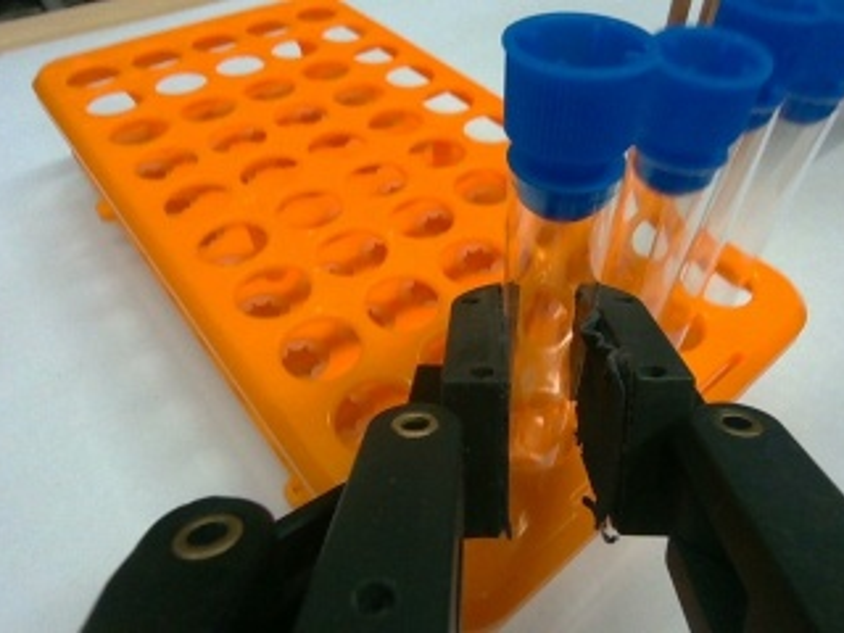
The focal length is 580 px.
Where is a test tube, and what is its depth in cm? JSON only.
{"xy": [578, 54], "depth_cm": 6.0}
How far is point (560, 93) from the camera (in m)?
0.06
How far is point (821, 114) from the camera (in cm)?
10.7
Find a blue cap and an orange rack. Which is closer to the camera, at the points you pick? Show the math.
Blue cap: pixel (586, 98), depth: about 5.5 cm
Orange rack: pixel (288, 149), depth: about 17.9 cm
Compare the depths: 5.5 < 17.9
Closer to the camera: blue cap
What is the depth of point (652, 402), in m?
0.07
